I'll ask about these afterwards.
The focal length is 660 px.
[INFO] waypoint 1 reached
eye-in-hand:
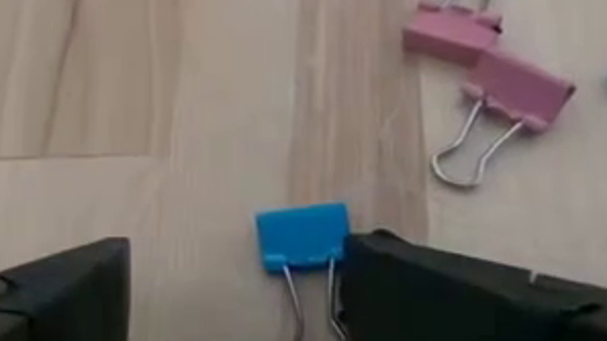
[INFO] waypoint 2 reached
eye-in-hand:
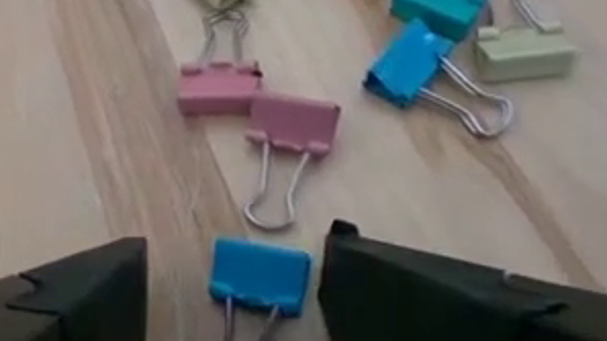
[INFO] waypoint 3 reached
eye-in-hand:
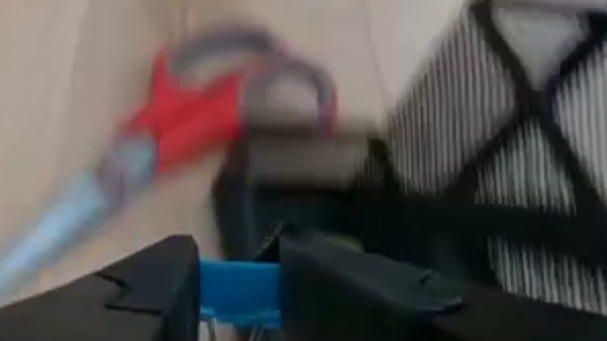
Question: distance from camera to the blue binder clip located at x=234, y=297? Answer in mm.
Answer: 98 mm

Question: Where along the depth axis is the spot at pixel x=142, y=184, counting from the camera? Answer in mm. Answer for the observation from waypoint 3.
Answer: 235 mm

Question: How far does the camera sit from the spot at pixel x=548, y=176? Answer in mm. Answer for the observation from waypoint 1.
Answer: 113 mm

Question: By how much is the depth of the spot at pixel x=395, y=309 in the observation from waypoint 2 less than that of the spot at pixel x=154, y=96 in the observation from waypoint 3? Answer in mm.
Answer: 161 mm

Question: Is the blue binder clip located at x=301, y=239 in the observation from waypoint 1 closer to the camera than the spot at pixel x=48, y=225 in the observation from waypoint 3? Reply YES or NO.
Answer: YES

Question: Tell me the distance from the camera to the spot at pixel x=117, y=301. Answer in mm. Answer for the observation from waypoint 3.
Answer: 62 mm

